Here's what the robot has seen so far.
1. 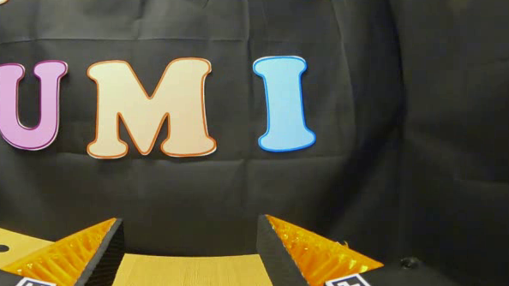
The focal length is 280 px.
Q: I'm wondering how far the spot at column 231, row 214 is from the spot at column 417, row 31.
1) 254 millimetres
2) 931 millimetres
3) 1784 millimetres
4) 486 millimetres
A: 2)
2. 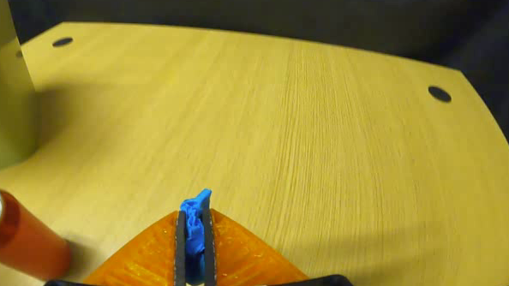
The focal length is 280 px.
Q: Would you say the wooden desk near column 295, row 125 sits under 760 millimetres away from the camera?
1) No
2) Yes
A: 2)
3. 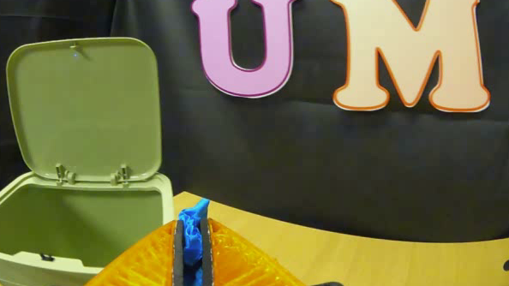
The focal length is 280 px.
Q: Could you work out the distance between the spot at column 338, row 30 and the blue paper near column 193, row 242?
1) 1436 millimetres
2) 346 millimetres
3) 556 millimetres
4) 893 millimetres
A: 3)
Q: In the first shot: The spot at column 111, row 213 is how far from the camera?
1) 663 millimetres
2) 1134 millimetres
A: 1)
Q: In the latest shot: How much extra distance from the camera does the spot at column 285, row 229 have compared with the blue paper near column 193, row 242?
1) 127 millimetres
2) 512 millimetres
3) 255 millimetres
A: 2)
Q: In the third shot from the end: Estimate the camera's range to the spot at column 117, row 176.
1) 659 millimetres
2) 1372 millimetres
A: 1)
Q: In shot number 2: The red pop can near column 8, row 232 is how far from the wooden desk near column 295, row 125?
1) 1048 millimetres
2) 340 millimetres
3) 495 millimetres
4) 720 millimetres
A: 2)
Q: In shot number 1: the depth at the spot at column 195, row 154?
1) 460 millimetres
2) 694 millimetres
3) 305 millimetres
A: 2)
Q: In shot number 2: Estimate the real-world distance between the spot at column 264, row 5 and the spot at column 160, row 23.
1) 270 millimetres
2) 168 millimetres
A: 1)
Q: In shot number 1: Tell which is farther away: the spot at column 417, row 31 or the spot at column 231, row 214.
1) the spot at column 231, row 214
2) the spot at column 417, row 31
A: 2)
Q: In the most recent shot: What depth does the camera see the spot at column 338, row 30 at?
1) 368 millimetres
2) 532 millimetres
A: 2)
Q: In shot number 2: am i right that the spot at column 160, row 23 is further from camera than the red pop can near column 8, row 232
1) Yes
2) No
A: 1)
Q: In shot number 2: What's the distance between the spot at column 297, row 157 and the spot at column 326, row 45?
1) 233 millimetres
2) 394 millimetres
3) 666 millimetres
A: 2)
